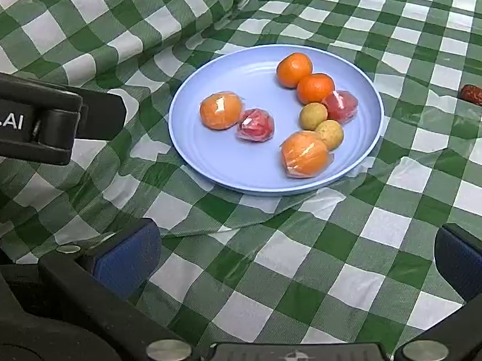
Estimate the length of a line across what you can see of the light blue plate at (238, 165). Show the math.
Real span ≈ 19.6 cm
Edges: (169, 115), (380, 124)
Span in the image = √((380 − 169)² + (124 − 115)²) = 211 px
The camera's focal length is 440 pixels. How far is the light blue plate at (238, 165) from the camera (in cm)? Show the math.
Depth = focal length × real span / span in the image = 440 × 19.6 / 211 = 40.9 cm
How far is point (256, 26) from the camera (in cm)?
53.6
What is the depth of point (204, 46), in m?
0.508
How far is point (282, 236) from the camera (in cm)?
32.8
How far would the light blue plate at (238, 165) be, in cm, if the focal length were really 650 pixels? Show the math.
Depth = focal length × real span / span in the image = 650 × 19.6 / 211 = 60.4 cm
